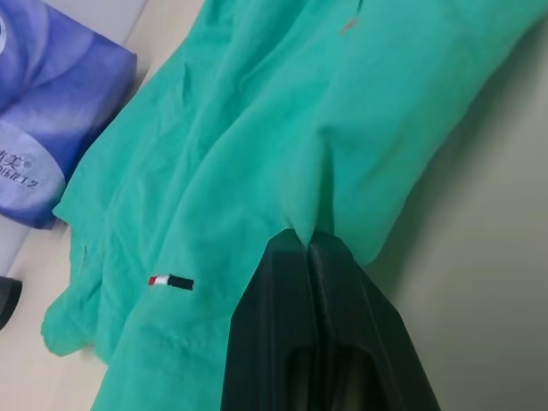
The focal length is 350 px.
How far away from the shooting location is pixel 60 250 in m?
0.40

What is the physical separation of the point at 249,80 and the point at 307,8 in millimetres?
57

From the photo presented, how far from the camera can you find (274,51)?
0.21 metres

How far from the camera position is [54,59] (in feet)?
1.28

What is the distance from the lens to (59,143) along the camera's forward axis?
0.39 m

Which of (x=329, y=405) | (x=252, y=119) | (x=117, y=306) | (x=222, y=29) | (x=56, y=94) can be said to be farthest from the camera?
(x=56, y=94)

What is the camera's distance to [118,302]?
0.22 metres

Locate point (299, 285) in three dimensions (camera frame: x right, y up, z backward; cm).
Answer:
(0.5, -1.6, -6.8)

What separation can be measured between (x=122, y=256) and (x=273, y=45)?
16.5 cm

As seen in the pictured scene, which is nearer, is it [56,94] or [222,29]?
[222,29]

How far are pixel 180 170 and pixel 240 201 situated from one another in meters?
0.09

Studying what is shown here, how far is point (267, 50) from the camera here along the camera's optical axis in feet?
0.70

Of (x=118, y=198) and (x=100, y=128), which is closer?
(x=118, y=198)

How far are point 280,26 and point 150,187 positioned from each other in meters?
0.13

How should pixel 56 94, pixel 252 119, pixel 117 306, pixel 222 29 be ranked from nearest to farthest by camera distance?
1. pixel 252 119
2. pixel 117 306
3. pixel 222 29
4. pixel 56 94

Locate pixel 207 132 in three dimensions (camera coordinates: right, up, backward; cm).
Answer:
(-3.9, 4.2, -20.4)

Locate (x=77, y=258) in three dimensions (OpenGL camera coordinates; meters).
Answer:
(-0.194, -0.053, -0.342)

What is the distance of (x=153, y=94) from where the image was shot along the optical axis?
357mm

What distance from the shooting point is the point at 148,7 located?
0.57 m

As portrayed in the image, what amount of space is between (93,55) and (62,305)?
0.30 meters

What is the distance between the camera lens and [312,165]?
9.3 centimetres

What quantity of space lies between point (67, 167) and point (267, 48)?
292 millimetres

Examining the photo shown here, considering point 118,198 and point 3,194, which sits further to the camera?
point 3,194
